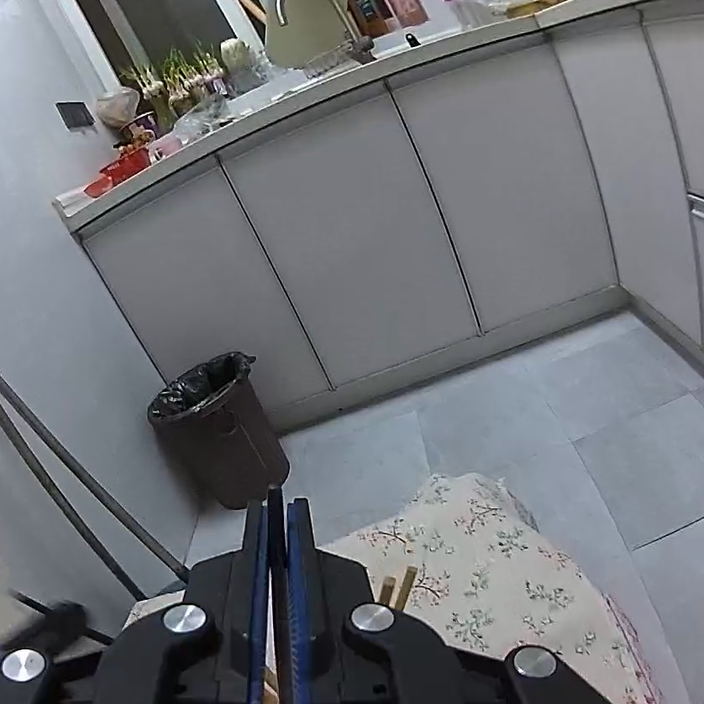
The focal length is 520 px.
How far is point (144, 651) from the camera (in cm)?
6.8
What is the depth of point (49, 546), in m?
0.79
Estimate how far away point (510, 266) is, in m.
1.12
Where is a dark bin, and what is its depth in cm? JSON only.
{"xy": [210, 417], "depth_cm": 109.5}
